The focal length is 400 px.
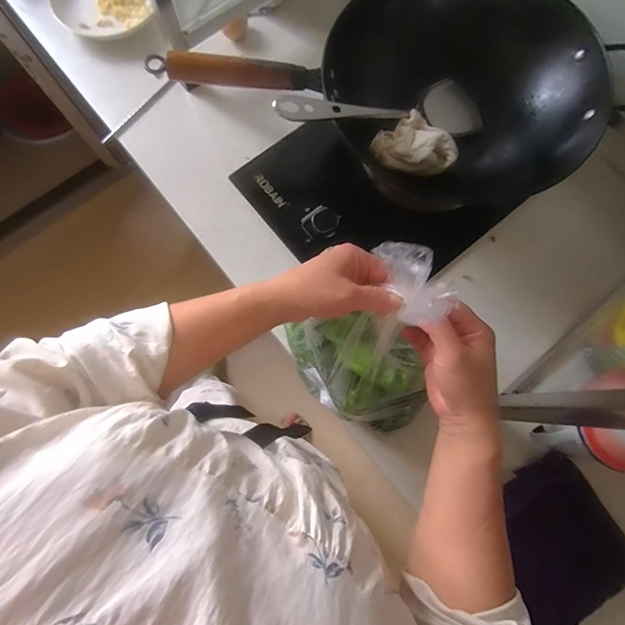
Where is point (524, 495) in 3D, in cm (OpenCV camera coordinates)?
(26.5, 23.0, 50.4)

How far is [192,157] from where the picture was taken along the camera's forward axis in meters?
0.62

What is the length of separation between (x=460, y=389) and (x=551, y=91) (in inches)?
18.29

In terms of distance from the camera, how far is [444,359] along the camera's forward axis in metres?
0.32

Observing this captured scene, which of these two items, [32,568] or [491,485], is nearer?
[32,568]

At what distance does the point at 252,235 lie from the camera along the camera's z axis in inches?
23.33

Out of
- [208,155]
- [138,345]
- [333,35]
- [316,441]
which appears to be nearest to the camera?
[138,345]

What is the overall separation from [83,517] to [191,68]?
1.593 feet

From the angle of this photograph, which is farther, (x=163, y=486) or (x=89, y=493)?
(x=163, y=486)

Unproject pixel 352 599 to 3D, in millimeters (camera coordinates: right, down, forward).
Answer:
(22, 163, 228)

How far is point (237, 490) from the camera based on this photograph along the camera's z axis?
0.26m

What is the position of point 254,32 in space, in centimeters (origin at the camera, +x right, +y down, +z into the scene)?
(-9.8, -47.5, 68.1)

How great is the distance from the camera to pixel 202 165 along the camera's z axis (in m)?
0.62

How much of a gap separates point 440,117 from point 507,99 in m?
0.09

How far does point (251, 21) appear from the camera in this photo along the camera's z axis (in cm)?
67.1

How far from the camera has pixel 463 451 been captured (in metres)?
0.32

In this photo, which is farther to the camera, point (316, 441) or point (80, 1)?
point (316, 441)

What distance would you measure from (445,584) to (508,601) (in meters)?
0.05

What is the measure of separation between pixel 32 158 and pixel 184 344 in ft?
4.33

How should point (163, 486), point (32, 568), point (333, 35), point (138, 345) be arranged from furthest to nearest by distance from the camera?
point (333, 35), point (138, 345), point (163, 486), point (32, 568)

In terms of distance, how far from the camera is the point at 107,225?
1467mm

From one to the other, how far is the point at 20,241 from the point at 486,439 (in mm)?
1540

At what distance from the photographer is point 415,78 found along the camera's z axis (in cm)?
55.4
